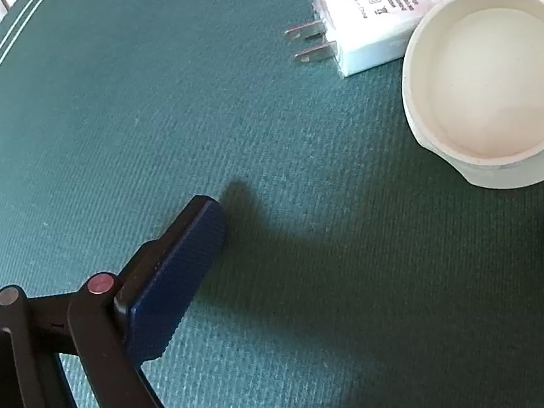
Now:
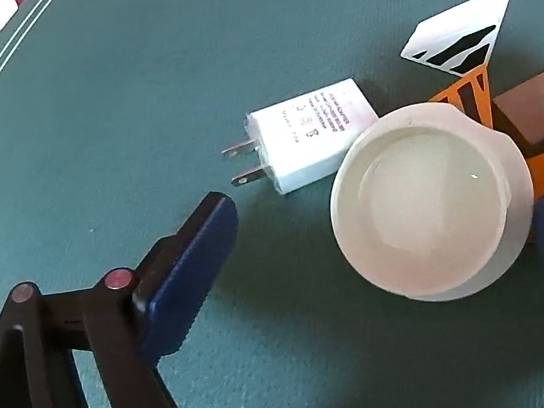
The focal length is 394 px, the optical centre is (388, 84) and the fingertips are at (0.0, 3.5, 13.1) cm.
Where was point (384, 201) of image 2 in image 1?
[458, 66]
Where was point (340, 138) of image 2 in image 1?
[409, 16]
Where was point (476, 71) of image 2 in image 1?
out of view
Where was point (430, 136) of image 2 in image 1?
[503, 10]
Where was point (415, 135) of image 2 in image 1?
[489, 8]
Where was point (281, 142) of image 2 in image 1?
[348, 18]
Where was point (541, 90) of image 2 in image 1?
out of view
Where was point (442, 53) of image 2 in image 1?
out of view
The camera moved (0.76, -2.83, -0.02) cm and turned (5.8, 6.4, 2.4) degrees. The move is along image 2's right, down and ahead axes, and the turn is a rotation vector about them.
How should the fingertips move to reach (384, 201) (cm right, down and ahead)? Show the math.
In image 1: (458, 66)
Lens distortion: small
Corrected for the turn = (458, 66) rotated by (-5.8, -6.4, -2.4) degrees = (413, 104)
Disparity in y = 104 - 201 = -97 px
Pixels from centre = 104 - 84 = 20 px
Depth = (focal length * move down - pixels from centre * move ahead) / disparity = (394 * (-2.83) - 20 * (-0.02)) / (-97) = (-1115.02 - (-0.4)) / (-97) = -1114.62 / (-97) = 11.5 cm
Right of the camera = (x - centre x) * depth / focal length = (384 - 388) * 11.5 / 394 = -0.1 cm
Down from the camera = (y - centre y) * depth / focal length = (201 - 84) * 11.5 / 394 = 3.4 cm
Offset = (right, down, depth) - fingertips = (-0.1, 3.4, 11.5) - (0.0, 3.5, 13.1) = (-0.1, -0.1, -1.6) cm
Is that point where the fingertips would close? yes
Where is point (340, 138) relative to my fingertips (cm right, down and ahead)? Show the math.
In image 1: (409, 16)
Lens distortion: small
Corrected for the turn = (409, 16) rotated by (-5.8, -6.4, -2.4) degrees = (363, 57)
Disparity in y = 57 - 138 = -81 px
Pixels from centre = 57 - 84 = -27 px
Depth = (focal length * move down - pixels from centre * move ahead) / disparity = (394 * (-2.83) - (-27) * (-0.02)) / (-81) = (-1115.02 - 0.54) / (-81) = -1115.56 / (-81) = 13.8 cm
Right of the camera = (x - centre x) * depth / focal length = (340 - 388) * 13.8 / 394 = -1.7 cm
Down from the camera = (y - centre y) * depth / focal length = (138 - 84) * 13.8 / 394 = 1.9 cm
Offset = (right, down, depth) - fingertips = (-1.7, 1.9, 13.8) - (0.0, 3.5, 13.1) = (-1.7, -1.6, 0.7) cm
Is that point where the fingertips would close? maybe
